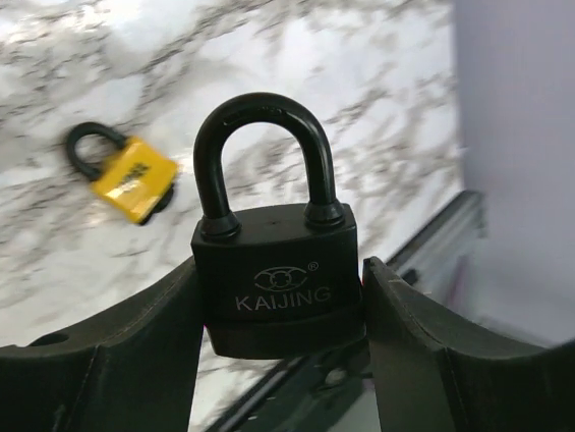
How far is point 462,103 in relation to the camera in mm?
587

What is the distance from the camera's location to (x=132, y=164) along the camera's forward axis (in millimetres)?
250

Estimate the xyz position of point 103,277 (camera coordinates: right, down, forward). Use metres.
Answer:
(-0.127, 0.043, 0.281)

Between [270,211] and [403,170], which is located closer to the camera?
[270,211]

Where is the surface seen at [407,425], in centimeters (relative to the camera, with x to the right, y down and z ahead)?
(2.4, 4.2, 8.0)

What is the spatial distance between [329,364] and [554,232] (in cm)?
41.2

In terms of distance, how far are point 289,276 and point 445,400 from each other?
7.1cm

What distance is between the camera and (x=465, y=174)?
65.0 centimetres

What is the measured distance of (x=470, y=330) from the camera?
77 mm

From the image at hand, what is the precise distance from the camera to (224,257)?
0.123 m

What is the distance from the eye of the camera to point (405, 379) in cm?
8.1

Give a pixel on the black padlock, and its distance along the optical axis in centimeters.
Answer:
(277, 255), 12.1 centimeters

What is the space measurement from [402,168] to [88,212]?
36.2 centimetres

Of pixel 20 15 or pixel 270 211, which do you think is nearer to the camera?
pixel 270 211

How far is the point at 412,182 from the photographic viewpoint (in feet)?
1.688

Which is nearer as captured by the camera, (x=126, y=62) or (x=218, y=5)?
(x=126, y=62)

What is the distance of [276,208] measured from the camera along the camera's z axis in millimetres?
136

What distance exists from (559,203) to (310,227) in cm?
59.1
